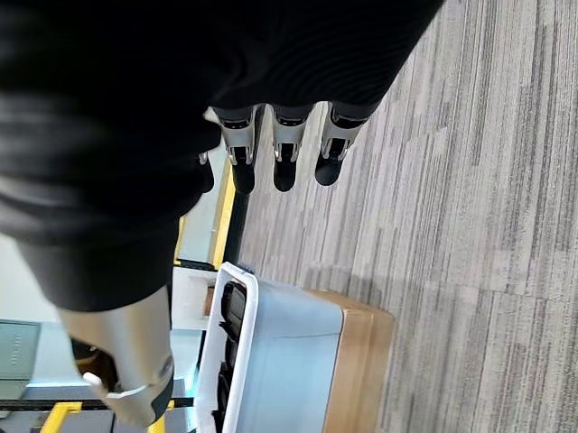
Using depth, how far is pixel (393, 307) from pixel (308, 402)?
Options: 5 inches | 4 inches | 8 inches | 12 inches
12 inches
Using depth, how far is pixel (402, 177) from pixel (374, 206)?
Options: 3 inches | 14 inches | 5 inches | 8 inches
5 inches
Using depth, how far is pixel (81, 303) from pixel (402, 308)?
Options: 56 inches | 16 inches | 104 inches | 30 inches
30 inches
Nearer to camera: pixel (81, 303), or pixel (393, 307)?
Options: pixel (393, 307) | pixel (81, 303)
pixel (81, 303)
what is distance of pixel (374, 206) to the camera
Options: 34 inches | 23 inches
34 inches
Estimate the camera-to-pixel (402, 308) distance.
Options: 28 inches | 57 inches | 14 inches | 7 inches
28 inches
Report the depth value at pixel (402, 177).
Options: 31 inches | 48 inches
31 inches
